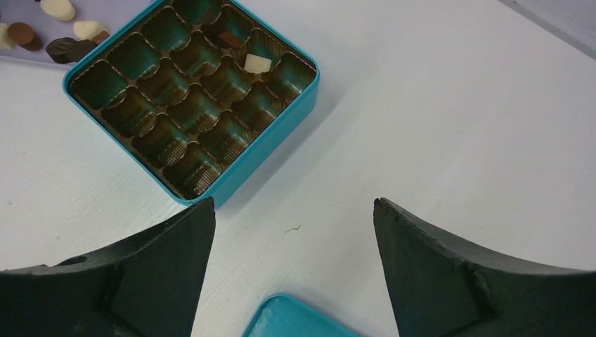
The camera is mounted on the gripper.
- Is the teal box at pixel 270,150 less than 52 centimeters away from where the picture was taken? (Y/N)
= Y.
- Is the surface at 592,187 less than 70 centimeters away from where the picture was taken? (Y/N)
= Y.
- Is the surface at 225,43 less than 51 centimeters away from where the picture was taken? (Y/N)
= Y.
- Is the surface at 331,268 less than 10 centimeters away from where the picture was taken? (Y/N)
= N.
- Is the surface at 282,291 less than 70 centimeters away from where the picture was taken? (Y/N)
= Y.
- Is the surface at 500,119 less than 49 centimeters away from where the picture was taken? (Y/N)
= Y.
